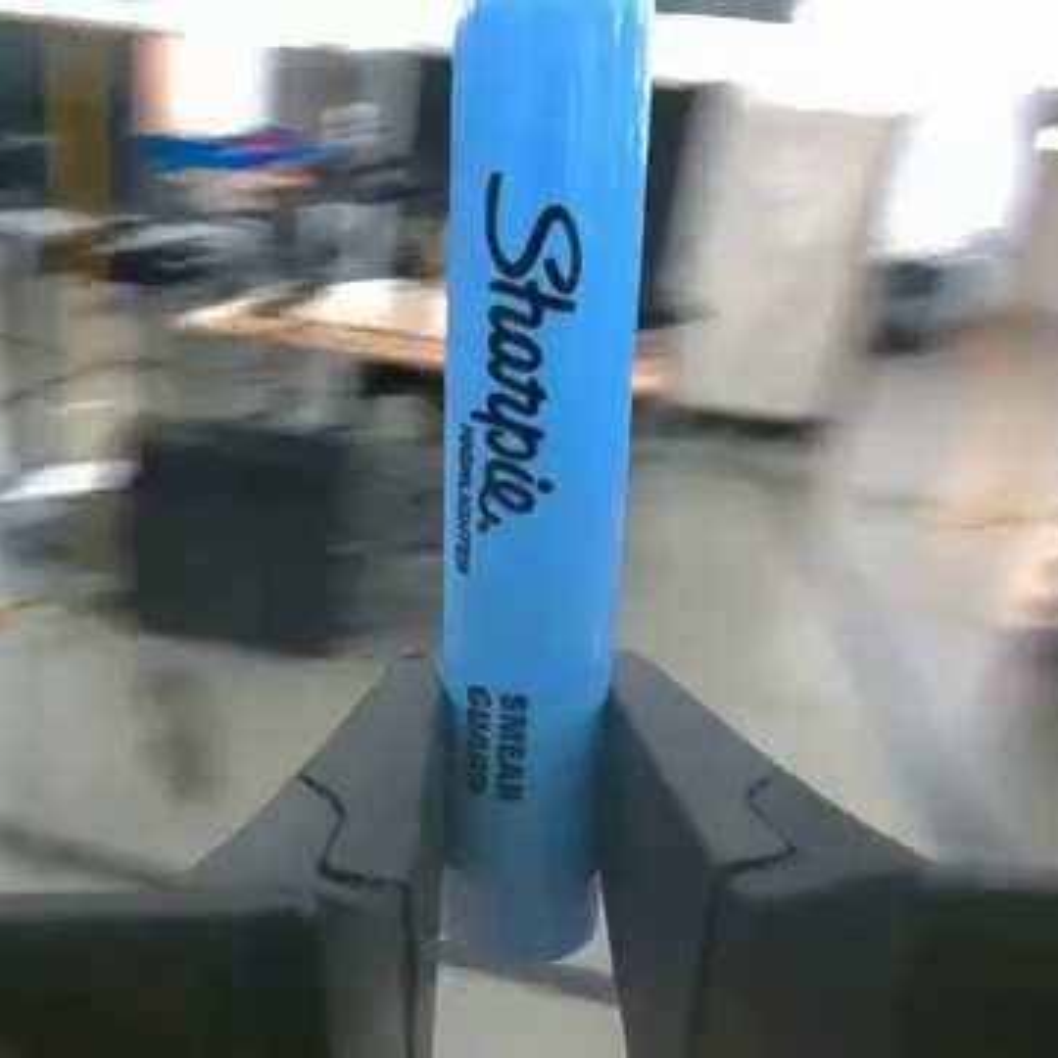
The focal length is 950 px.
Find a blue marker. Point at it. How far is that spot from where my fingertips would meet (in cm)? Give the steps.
Where the fingertips would meet: at (504, 698), depth ~ 10.9 cm
Blue marker: at (548, 54), depth ~ 7.6 cm
Forward = object depth - fingertip depth = 7.6 - 10.9 = -3.3 cm
Right of the fingertips ~ 0.0 cm
Down from the fingertips ~ -5.7 cm
Distance = sqrt(forward**2 + right**2 + down**2) = sqrt((-3.3)**2 + 0.0**2 + (-5.7)**2) = 6.6 cm
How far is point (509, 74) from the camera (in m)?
0.08
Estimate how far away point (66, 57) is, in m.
2.98
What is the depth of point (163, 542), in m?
2.53
